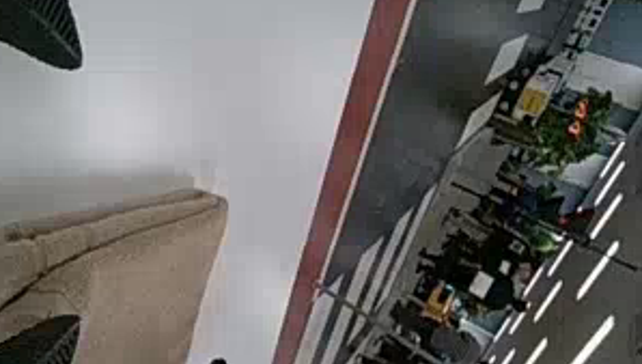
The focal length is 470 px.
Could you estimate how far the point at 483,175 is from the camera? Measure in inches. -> 339.3 in.
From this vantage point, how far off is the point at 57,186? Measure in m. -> 0.259 m.
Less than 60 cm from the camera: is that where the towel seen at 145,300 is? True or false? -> True.
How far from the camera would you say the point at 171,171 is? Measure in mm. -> 345 mm.
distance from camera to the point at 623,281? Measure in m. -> 6.508 m.
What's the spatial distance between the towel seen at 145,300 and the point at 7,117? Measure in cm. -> 16.3 cm.
